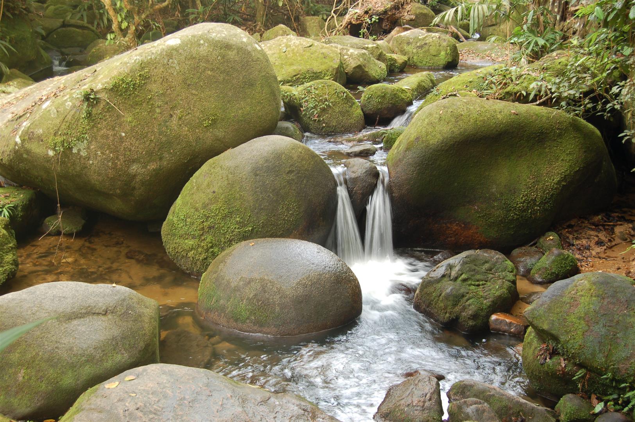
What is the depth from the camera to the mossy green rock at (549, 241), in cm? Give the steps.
Edge pixels: (536, 243), (561, 243)
Real size parallel to the image plane ≈ 30.7 cm
Size in the image = 561 − 536 = 25 px
Focal length ≈ 480 px
Distance = focal length × real size / size in the image = 480 × 30.7 / 25 = 589.4 cm
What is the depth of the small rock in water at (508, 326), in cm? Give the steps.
Edge pixels: (488, 320), (527, 327)
Real size parallel to the image plane ≈ 37.0 cm
Size in the image = √((527 − 488)² + (327 − 320)²) = 40 px
Distance = focal length × real size / size in the image = 480 × 37.0 / 40 = 444.0 cm
